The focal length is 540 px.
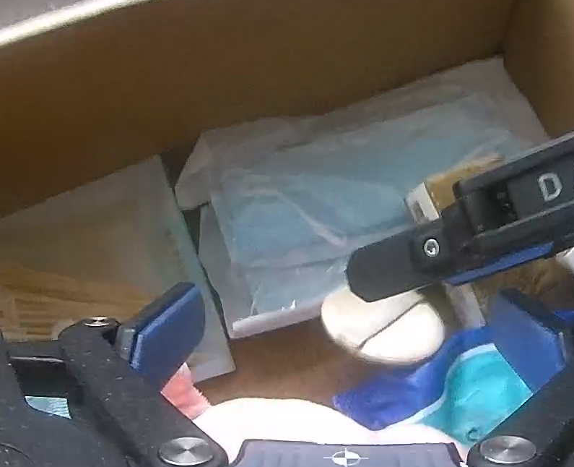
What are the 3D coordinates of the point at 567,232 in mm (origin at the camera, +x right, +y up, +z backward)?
(64, -1, -113)

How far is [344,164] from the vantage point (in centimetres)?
27.3

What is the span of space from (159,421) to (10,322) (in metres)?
0.188

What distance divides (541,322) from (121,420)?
0.088m

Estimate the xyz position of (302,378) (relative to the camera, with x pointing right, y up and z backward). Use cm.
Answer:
(0.6, -6.2, -22.7)

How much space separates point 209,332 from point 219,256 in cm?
3.6

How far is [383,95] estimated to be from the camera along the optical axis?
0.303 meters

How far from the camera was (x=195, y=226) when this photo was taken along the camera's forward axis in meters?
0.256

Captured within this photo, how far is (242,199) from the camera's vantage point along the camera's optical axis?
259 millimetres

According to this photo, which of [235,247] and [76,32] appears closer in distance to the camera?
[76,32]

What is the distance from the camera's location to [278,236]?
25.0 centimetres

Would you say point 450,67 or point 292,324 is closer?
point 292,324

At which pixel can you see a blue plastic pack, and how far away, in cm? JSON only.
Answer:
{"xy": [441, 385], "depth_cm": 19.5}

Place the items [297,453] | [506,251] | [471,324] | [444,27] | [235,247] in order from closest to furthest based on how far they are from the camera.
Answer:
[297,453] → [506,251] → [471,324] → [235,247] → [444,27]

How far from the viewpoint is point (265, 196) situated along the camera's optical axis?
25.9 centimetres

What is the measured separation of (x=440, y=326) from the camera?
21.4 cm

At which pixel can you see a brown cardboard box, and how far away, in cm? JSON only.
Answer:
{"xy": [217, 31], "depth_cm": 22.4}

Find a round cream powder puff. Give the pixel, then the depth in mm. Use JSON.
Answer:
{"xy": [383, 327], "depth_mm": 212}

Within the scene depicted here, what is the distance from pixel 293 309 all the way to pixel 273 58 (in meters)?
0.118

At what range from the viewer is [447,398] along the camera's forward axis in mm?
196
